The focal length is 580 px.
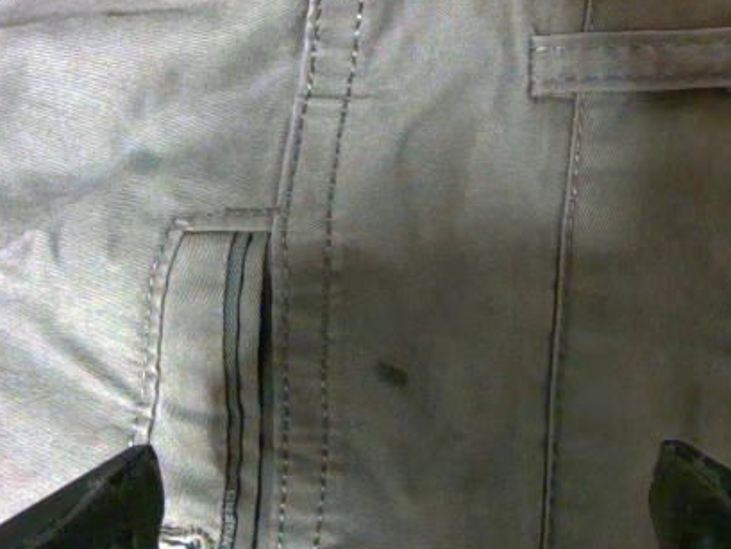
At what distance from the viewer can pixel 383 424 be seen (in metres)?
0.138

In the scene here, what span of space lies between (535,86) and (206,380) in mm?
106

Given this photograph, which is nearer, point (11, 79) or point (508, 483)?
point (508, 483)

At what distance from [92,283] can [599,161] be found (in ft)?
0.418

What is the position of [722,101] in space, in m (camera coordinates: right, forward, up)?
(0.084, 0.130, 0.041)

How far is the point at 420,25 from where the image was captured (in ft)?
0.467

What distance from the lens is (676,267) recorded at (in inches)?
5.14

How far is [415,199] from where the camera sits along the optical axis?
140 millimetres

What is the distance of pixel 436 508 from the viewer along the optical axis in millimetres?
135

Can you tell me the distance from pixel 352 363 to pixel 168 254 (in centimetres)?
5.3

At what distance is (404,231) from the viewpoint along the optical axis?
140 mm

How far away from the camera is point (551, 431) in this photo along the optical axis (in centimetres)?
13.3

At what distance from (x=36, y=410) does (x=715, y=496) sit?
0.152m

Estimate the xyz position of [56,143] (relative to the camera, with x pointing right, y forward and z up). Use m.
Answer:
(-0.079, 0.153, 0.033)

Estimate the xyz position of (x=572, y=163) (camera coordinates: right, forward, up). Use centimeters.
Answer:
(4.9, 13.4, 2.6)

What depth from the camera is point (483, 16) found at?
0.459 ft

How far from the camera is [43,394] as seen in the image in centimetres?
15.2

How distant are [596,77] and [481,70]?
0.027m

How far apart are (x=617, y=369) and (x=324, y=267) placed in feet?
0.240
